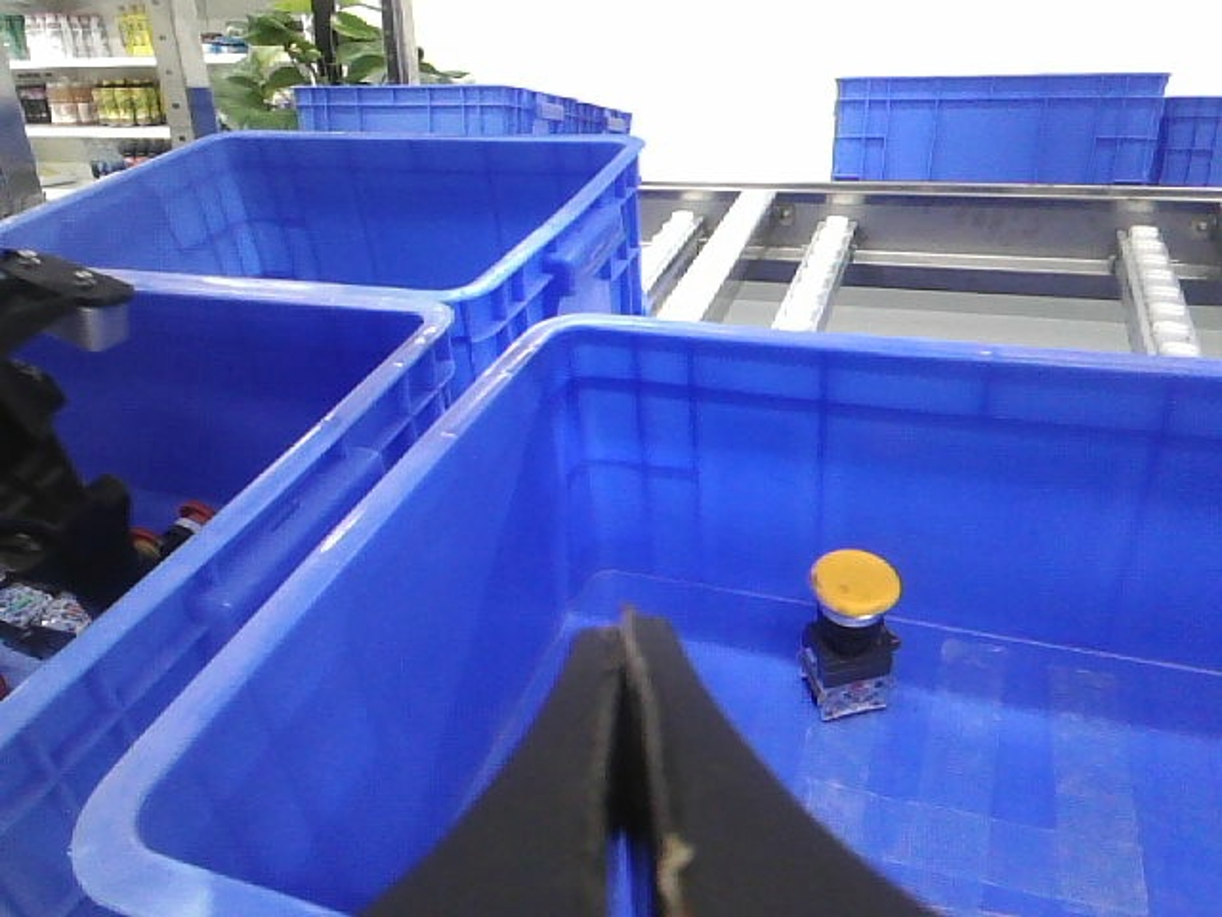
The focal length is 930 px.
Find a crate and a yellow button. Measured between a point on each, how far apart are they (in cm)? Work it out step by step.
Crate: at (1083, 128), depth ~ 109.9 cm
Yellow button: at (854, 583), depth ~ 39.8 cm
Difference in the image plane ~ 61.1 cm
Depth difference = 109.9 - 39.8 = 70.1 cm
Distance = sqrt(difference in the image plane**2 + depth difference**2) = sqrt(61.1**2 + 70.1**2) = 93.0 cm
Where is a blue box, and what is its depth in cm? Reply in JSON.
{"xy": [273, 209], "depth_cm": 86.2}
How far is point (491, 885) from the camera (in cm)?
6.5
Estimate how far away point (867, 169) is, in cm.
120.4
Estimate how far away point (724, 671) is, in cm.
46.1
